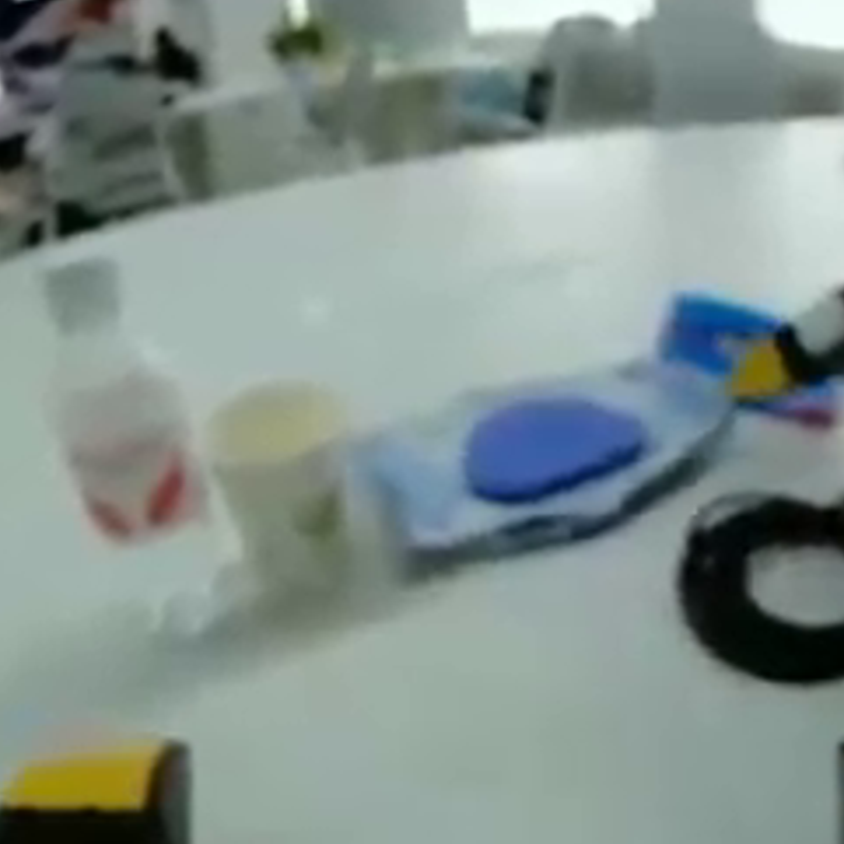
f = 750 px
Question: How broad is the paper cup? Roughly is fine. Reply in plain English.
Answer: The estimated width of the paper cup is 56 mm.

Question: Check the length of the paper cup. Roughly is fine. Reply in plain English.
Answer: A ruler laid along the paper cup would read about 95 mm.

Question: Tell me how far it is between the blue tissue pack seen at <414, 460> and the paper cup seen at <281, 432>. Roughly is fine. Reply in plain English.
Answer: Measured in 3D, the distance from the blue tissue pack seen at <414, 460> to the paper cup seen at <281, 432> is 105 mm.

